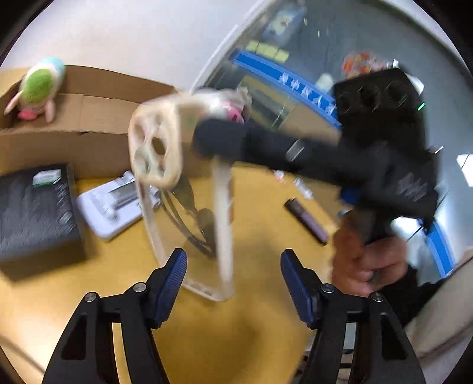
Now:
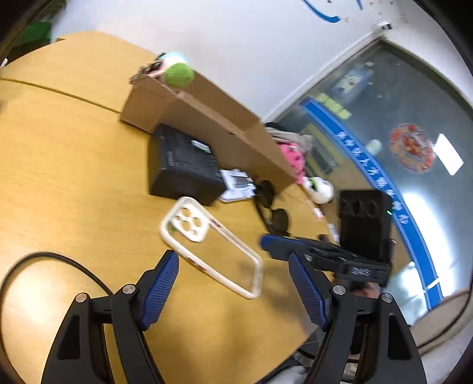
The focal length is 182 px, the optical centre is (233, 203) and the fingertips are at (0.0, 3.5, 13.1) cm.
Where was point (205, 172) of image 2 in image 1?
[42, 228]
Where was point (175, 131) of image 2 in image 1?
[13, 178]
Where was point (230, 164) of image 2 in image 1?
[112, 169]
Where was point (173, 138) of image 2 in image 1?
[5, 196]
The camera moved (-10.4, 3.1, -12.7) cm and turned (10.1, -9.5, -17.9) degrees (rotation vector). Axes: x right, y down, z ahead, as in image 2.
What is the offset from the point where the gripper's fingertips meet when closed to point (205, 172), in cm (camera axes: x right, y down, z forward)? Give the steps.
Match in image 1: (42, 228)
Lens distortion: too large to triangulate
Depth by eye ≈ 24.1 cm
Right of the camera = (x - centre x) × depth / focal length = (205 - 233) × 24.1 / 182 = -3.7 cm
Down from the camera = (y - centre y) × depth / focal length = (172 - 203) × 24.1 / 182 = -4.1 cm
Offset = (right, down, depth) - fingertips = (-3.7, -4.1, 24.1) - (0.0, 3.5, 13.1) = (-3.7, -7.6, 11.0) cm
If I closed now, would that point be between the fingertips? no
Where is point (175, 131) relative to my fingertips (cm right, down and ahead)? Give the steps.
Match in image 1: (13, 178)
Lens distortion: too large to triangulate
Depth by eye ≈ 24.9 cm
Right of the camera ≈ -8.9 cm
Down from the camera ≈ -10.9 cm
Offset = (right, down, depth) - fingertips = (-8.9, -10.9, 24.9) - (0.0, 3.5, 13.1) = (-8.9, -14.4, 11.8) cm
If I closed now, would that point be between the fingertips? no
